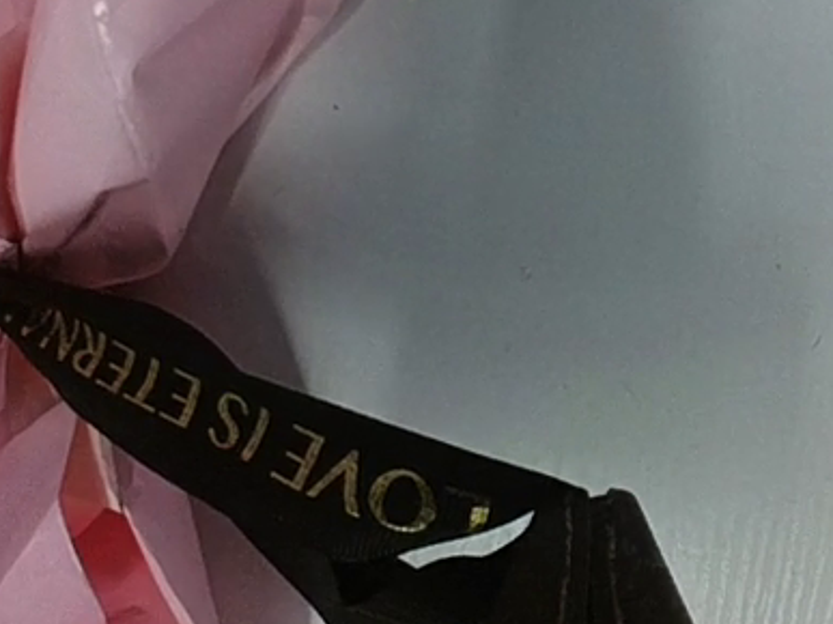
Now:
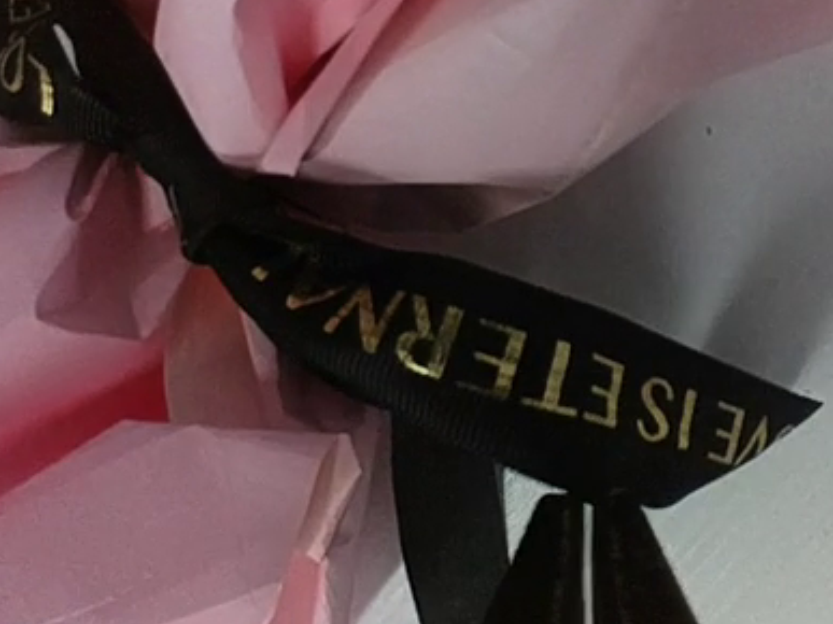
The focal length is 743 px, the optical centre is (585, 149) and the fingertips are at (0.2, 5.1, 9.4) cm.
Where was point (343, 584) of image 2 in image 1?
[175, 540]
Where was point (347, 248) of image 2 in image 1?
[60, 295]
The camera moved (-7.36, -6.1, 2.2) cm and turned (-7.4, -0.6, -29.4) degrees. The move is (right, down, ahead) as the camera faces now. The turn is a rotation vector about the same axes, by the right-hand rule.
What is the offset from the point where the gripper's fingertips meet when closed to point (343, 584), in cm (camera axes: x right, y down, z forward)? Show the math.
Match in image 1: (175, 540)
Lens distortion: too large to triangulate
Depth by eye ≈ 10.9 cm
Right of the camera ≈ -4.2 cm
Down from the camera ≈ 7.5 cm
From the fingertips = (right, down, depth) - fingertips = (-4.2, 7.5, 10.9) - (0.2, 5.1, 9.4) = (-4.4, 2.4, 1.5) cm
Would the fingertips close on that exact spot? no
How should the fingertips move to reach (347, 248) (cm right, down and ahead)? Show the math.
Match in image 1: (60, 295)
Lens distortion: too large to triangulate
Depth by eye ≈ 10.8 cm
Right of the camera ≈ -3.6 cm
Down from the camera ≈ 1.5 cm
From the fingertips = (right, down, depth) - fingertips = (-3.6, 1.5, 10.8) - (0.2, 5.1, 9.4) = (-3.8, -3.6, 1.4) cm
Would the fingertips close on that exact spot? no
